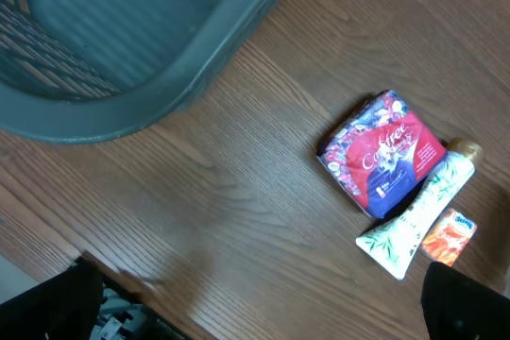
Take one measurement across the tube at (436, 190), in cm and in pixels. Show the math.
True size ≈ 21.0 cm
Edges: (377, 261), (476, 144)
Size in pixels = √((476 - 377)² + (261 - 144)²) = 153 px
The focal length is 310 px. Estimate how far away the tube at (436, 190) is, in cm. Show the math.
Depth = focal length × true size / size in pixels = 310 × 21.0 / 153 = 42.5 cm
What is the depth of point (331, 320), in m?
0.45
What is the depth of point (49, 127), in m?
0.13
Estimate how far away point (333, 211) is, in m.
0.44
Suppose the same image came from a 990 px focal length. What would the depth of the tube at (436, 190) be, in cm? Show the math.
Depth = focal length × true size / size in pixels = 990 × 21.0 / 153 = 135.9 cm
